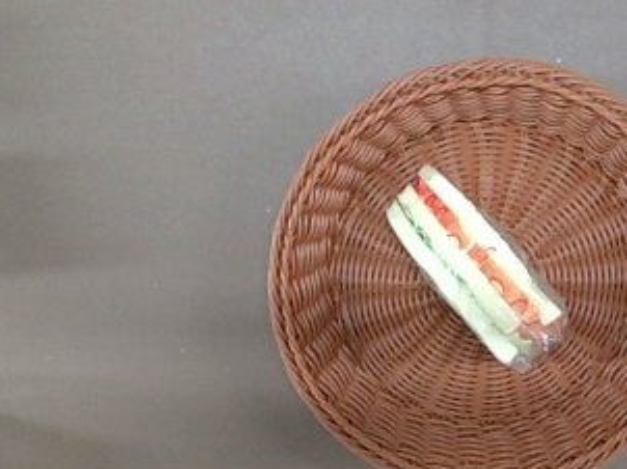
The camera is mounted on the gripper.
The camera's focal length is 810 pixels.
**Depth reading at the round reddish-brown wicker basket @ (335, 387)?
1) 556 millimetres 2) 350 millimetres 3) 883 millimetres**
1)

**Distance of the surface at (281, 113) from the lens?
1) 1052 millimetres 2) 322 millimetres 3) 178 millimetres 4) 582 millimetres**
4)

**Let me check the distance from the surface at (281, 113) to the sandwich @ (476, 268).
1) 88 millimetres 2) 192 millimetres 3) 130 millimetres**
2)

